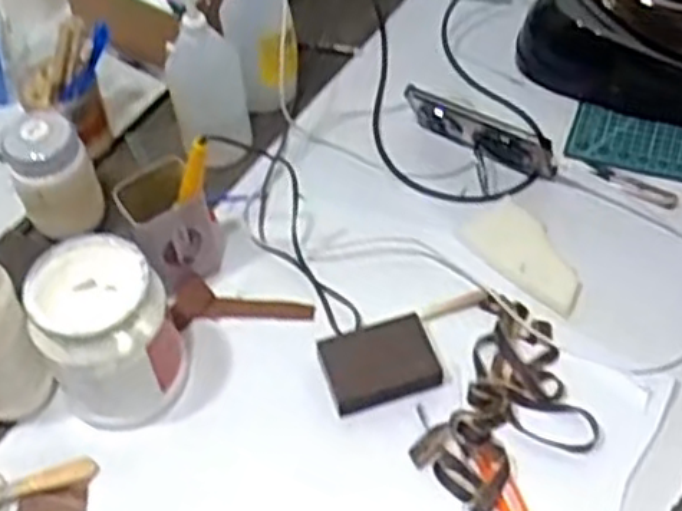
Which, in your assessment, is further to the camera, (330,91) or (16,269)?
(330,91)

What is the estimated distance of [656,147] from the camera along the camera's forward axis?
97.4 cm

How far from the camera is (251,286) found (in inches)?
35.22

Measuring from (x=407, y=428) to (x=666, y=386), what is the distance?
23.3cm

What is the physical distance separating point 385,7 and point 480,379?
55.4cm

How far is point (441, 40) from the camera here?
1.038 meters

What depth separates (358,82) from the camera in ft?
3.450

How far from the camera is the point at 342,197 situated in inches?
37.77

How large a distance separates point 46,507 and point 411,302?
14.66 inches

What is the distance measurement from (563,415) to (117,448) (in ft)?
1.261

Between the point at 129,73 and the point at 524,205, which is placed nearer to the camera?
the point at 524,205

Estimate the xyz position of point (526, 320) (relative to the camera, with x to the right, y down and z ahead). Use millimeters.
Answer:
(173, 61, 852)

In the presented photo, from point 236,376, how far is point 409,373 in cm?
15.7

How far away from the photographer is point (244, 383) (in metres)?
0.814

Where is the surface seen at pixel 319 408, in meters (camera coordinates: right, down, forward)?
(-0.019, 0.134, 0.796)

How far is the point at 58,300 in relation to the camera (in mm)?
765

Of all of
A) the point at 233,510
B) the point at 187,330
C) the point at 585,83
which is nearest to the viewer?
the point at 233,510

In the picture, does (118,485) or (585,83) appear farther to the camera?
(585,83)

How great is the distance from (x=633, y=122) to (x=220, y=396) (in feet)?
1.773

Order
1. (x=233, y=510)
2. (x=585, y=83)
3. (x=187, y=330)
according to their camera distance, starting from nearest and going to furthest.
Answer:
(x=233, y=510) < (x=187, y=330) < (x=585, y=83)

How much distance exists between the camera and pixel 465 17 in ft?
3.779

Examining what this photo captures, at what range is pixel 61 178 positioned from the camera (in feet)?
2.856

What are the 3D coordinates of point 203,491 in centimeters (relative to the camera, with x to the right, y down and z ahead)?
(-11.4, 19.6, 75.0)
